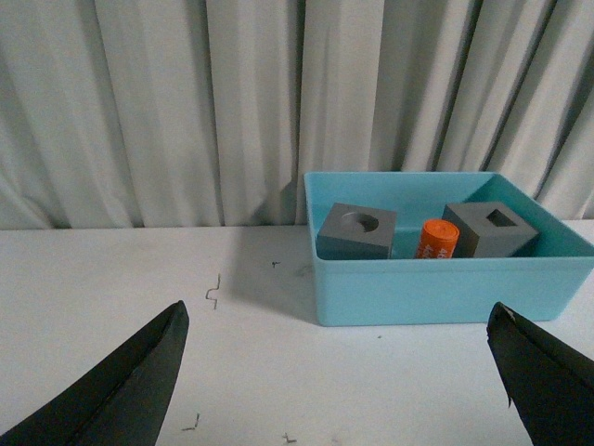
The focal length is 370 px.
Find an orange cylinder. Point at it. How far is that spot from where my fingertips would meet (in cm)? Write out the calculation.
Where the fingertips would meet: pixel (329, 306), depth ≈ 10.2 cm
Orange cylinder: pixel (440, 234), depth ≈ 44.6 cm
Forward = object depth - fingertip depth = 44.6 - 10.2 = 34.4 cm
Right of the fingertips ≈ 16.4 cm
Down from the fingertips ≈ -1.4 cm
Distance = √(forward² + right² + down²) = √(34.4² + 16.4² + (-1.4)²) = 38.1 cm
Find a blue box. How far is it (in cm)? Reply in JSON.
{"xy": [432, 299], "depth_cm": 41.6}
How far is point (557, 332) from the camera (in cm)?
43.7
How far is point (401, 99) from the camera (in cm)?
54.4
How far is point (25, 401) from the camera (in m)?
0.357
